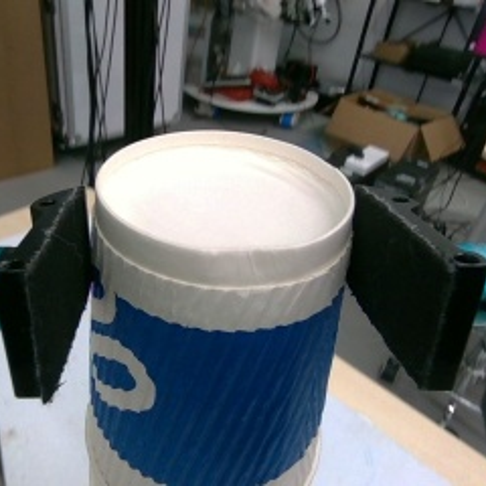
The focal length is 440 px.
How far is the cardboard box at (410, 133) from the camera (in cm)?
242.2
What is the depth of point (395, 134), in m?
2.332
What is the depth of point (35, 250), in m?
0.076
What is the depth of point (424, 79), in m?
2.851
